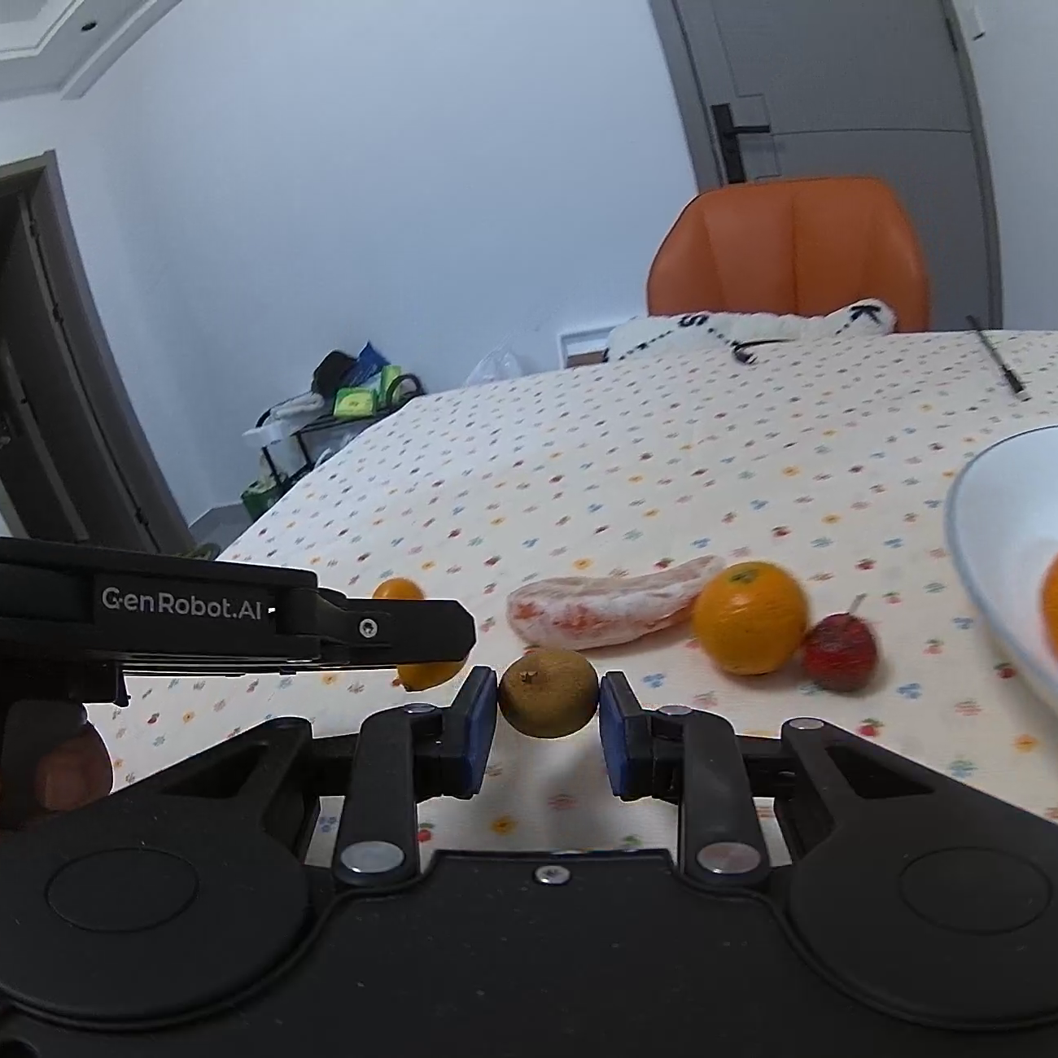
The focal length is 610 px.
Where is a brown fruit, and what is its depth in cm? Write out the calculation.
Position in the image: (548, 692)
Edges: (548, 649), (548, 738)
Span in pixels = 738 - 649 = 89 px
Actual span ≈ 2.0 cm
Distance = focal length × actual span / span in pixels = 610 × 2.0 / 89 = 13.7 cm
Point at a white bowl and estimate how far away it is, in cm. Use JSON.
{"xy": [1024, 497], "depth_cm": 19.7}
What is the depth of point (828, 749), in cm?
8.0
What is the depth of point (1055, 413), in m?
0.289
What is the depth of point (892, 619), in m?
0.199
